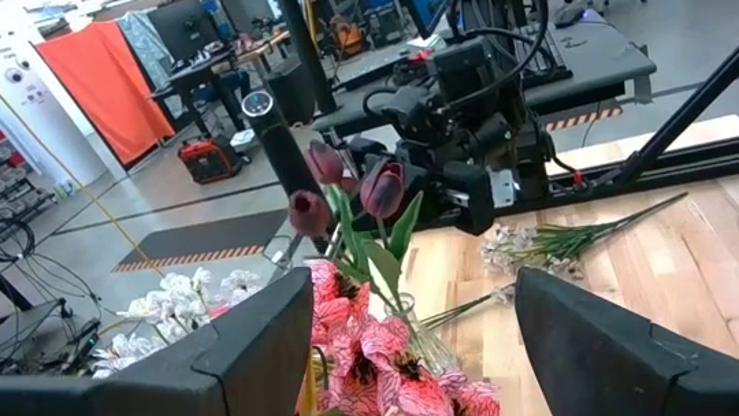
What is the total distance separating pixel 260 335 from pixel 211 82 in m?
4.24

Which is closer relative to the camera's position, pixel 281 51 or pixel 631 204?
pixel 631 204

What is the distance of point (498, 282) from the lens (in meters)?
0.64

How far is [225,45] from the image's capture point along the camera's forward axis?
3820 mm

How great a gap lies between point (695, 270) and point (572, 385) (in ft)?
1.93

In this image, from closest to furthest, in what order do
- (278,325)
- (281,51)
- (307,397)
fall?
(278,325) < (307,397) < (281,51)

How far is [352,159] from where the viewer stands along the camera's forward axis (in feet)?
1.57

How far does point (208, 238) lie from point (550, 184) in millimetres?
2880

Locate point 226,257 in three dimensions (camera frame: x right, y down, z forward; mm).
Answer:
(-926, 323, 2881)

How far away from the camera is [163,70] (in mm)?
3829

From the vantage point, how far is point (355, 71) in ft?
4.25

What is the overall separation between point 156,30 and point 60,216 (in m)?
2.67

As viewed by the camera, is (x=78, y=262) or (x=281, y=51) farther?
(x=281, y=51)

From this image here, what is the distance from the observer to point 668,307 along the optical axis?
512mm

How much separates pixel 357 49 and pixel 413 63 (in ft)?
14.20

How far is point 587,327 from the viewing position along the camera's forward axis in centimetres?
7.5

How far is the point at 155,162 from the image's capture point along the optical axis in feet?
17.79

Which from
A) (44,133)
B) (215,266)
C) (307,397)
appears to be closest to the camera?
(307,397)

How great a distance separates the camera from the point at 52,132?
16.000ft

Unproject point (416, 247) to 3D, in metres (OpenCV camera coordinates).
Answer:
(0.084, 0.070, 0.793)

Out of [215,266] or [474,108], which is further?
[215,266]

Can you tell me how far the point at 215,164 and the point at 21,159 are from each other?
7.894ft

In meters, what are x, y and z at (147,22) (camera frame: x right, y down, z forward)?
(-1.790, -1.493, 3.565)
